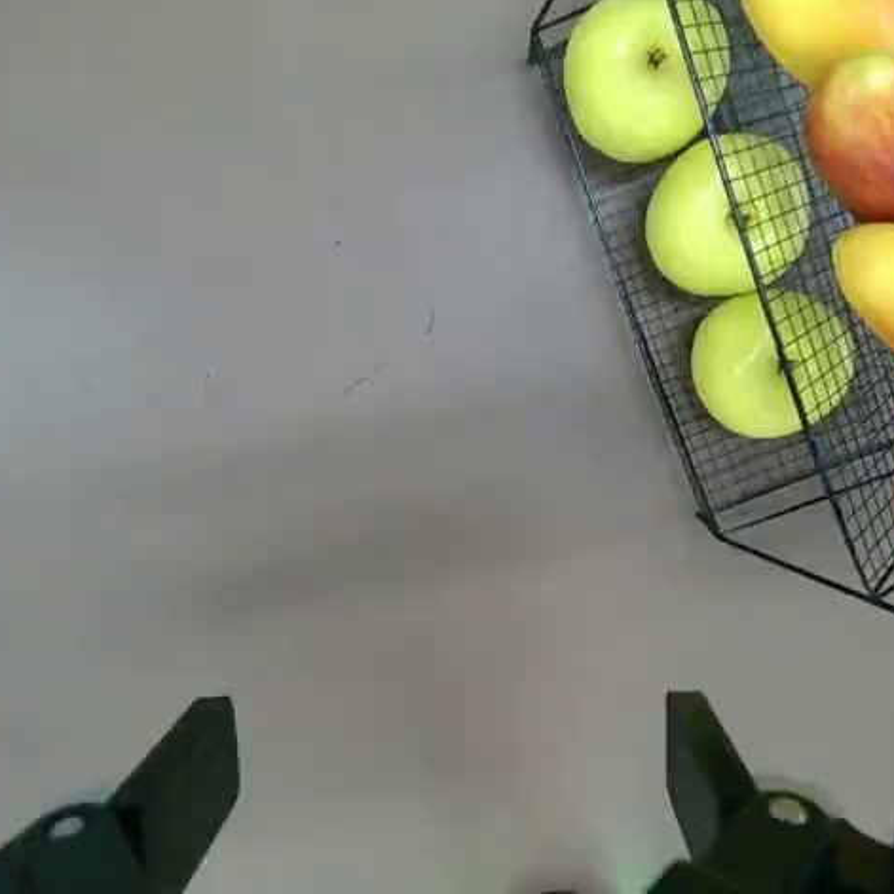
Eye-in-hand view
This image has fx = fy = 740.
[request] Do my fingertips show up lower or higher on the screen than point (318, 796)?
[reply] higher
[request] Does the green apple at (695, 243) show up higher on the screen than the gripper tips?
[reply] yes
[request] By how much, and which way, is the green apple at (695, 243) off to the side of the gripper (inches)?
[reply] right by 5.5
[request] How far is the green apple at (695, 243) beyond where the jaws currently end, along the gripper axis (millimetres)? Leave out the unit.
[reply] 358
